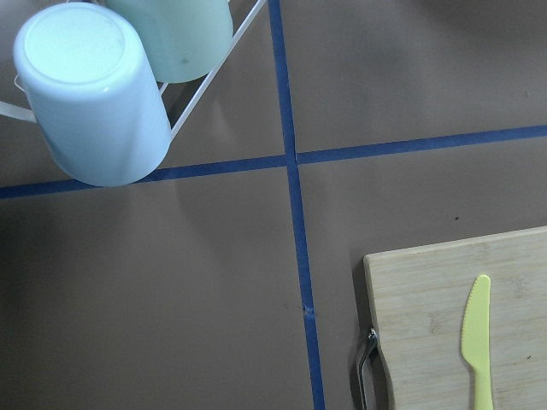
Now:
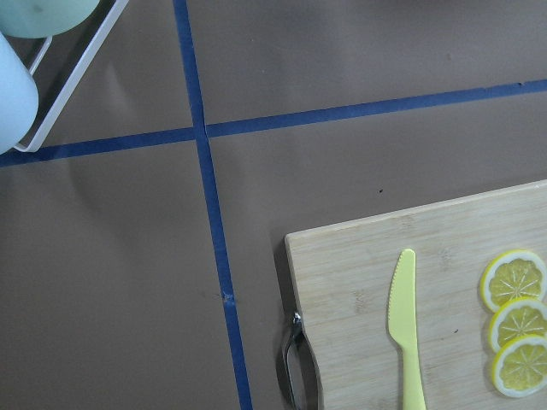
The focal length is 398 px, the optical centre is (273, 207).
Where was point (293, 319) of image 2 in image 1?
[369, 335]
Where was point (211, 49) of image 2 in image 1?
[304, 86]
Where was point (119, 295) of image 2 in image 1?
[212, 302]
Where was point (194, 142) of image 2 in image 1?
[285, 168]
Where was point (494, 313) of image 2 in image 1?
out of view
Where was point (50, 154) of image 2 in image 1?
[162, 175]
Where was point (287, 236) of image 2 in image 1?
[366, 256]
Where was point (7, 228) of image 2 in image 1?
[122, 238]
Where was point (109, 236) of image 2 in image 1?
[207, 248]
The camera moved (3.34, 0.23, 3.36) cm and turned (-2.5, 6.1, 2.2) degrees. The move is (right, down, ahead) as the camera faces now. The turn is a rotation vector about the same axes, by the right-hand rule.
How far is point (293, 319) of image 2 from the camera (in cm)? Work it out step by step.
Match in image 1: (369, 335)
Lens distortion: small
Without the rotation = (369, 335) rotated by (2.5, -6.1, -2.2) degrees = (329, 311)
Shift in x = 329 − 293 = 36 px
Pixels from centre = 329 − 273 = 56 px
Depth = (focal length × move right − pixels from centre × move ahead) / shift = (398 × 3.34 − 56 × 3.36) / 36 = (1329.32 − 188.16) / 36 = 1141.16 / 36 = 31.7 cm
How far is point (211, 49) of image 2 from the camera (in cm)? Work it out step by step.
Match in image 1: (304, 86)
Lens distortion: small
Without the rotation = (304, 86) rotated by (2.5, -6.1, -2.2) degrees = (257, 67)
Shift in x = 257 − 211 = 46 px
Pixels from centre = 257 − 273 = -16 px
Depth = (focal length × move right − pixels from centre × move ahead) / shift = (398 × 3.34 − (-16) × 3.36) / 46 = (1329.32 − (-53.76)) / 46 = 1383.08 / 46 = 30.1 cm
